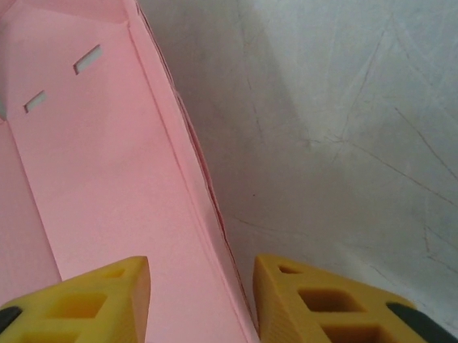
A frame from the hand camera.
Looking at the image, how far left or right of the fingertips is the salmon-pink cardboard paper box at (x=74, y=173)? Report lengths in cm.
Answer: 5.6 centimeters to the left
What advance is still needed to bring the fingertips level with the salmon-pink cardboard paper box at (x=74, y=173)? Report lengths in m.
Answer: 0.055 meters
